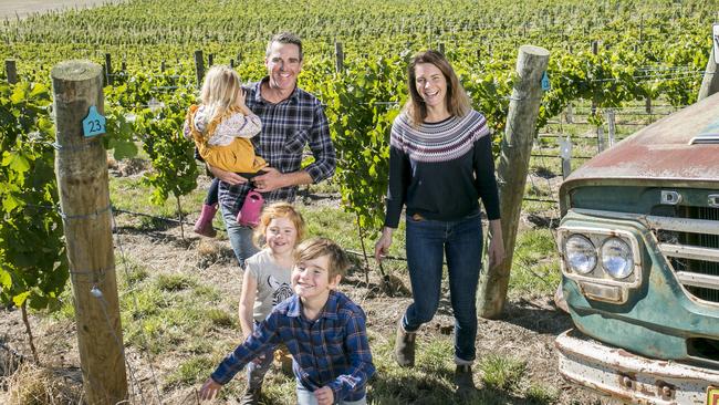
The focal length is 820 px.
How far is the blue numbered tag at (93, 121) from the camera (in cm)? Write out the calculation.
Opposite edges: (93, 105), (93, 136)
True span ~ 12.7 cm
Apparent span = 136 - 105 = 31 px
Depth = focal length * true span / apparent span = 820 * 12.7 / 31 = 335.9 cm
